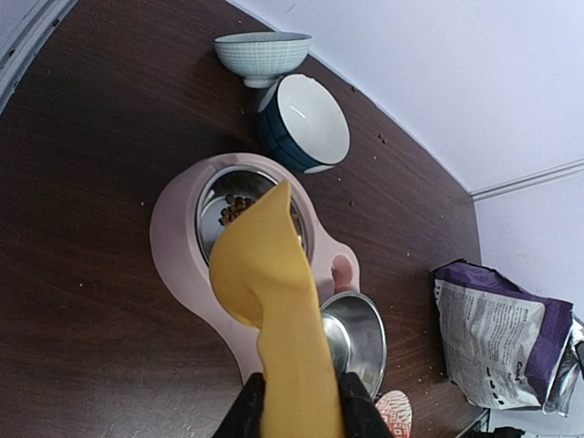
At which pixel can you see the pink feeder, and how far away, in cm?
[173, 237], 21.7 cm

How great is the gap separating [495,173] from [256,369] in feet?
3.013

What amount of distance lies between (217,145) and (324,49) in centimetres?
30.9

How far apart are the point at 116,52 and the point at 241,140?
17.0cm

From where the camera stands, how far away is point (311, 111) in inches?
13.73

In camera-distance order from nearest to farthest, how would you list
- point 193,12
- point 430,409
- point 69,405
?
point 69,405 → point 193,12 → point 430,409

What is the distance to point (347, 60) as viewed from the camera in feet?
1.622

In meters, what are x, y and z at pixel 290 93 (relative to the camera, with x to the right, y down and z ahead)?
(-0.011, -0.152, 0.325)

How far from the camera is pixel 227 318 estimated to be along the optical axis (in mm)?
241

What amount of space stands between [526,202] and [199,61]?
1.022m

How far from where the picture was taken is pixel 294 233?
0.125 meters

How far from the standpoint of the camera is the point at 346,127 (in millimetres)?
359

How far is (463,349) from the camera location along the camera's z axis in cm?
43.6

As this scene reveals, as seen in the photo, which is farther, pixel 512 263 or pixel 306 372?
pixel 512 263

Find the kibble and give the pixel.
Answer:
(235, 207)

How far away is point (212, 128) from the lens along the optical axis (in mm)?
303

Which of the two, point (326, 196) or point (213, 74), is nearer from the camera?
point (213, 74)

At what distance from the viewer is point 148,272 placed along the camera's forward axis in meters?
0.231

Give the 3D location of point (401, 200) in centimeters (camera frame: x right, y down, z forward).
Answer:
(19.0, -5.2, 55.0)
